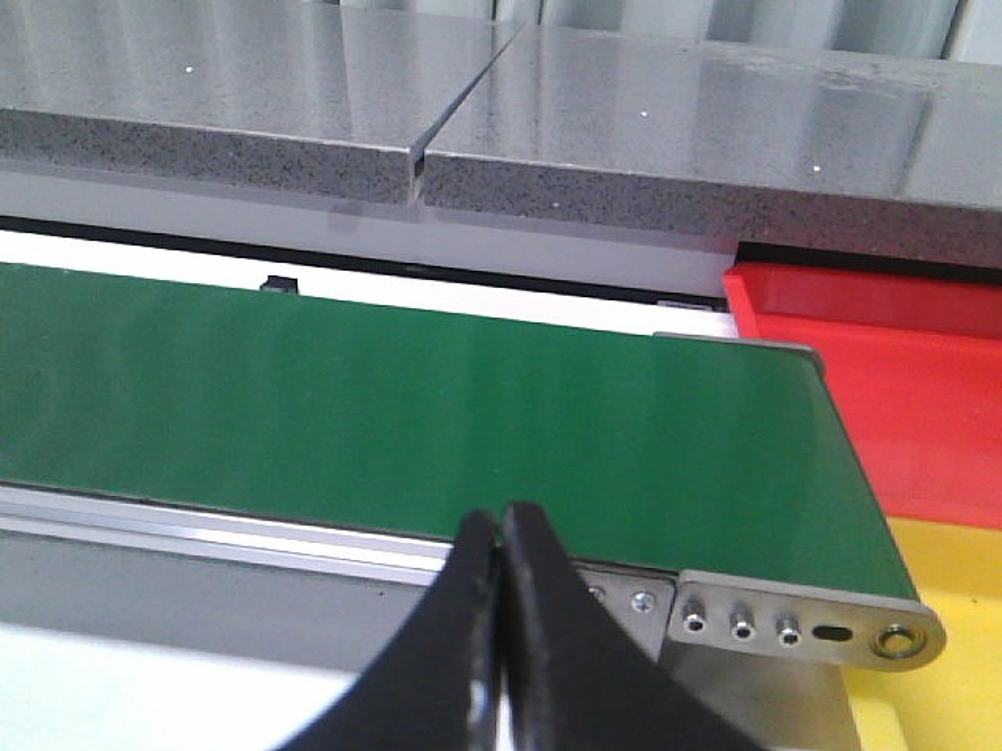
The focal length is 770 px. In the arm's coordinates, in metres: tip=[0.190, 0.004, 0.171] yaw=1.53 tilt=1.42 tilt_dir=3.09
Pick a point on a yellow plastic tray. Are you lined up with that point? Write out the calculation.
Yellow plastic tray: at (944, 704)
Going straight down, the gripper lands: below the image
Error right in the image ≈ 0.166 m
Error up in the image ≈ 0.100 m
Image right, in the arm's axes = (cos(yaw), sin(yaw)) = (cos(1.53), sin(1.53)) = (0.041, 0.999)
Image up, in the arm's axes = (-sin(yaw), cos(yaw)) = (-0.999, 0.041)
Move = error right × image right + error up × image up = 0.166 × (0.041, 0.999) + 0.100 × (-0.999, 0.041) = (-0.093, 0.170) m
New position = tip + move = (0.190, 0.004) + (-0.093, 0.170) = (0.097, 0.174) m
Length of the move = √((-0.093)² + 0.170²) = 0.194 m
Lined up (within 0.02 m)? 0.194 ≥ 0.02, so no
